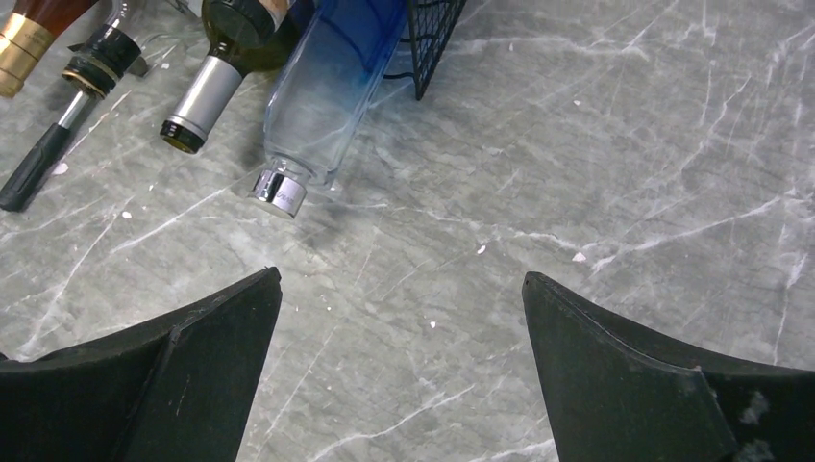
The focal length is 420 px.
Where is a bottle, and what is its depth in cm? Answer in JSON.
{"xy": [330, 79], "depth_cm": 28.2}
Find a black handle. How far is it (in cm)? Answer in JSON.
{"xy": [24, 183], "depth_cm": 34.3}
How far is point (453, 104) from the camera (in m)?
0.358
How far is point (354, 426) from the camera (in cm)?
29.3
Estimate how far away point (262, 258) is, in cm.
32.7
